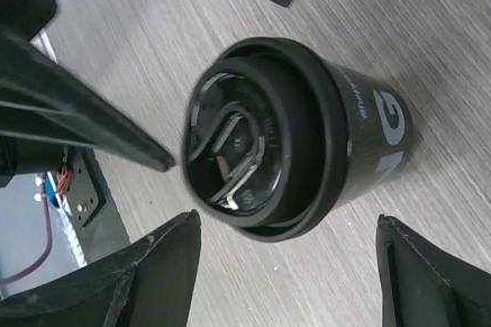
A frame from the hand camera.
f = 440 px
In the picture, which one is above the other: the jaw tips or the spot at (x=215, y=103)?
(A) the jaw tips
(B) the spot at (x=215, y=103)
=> B
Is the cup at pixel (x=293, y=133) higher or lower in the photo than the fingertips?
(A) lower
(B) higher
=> B
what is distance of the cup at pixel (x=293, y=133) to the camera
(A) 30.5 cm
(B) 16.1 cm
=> B
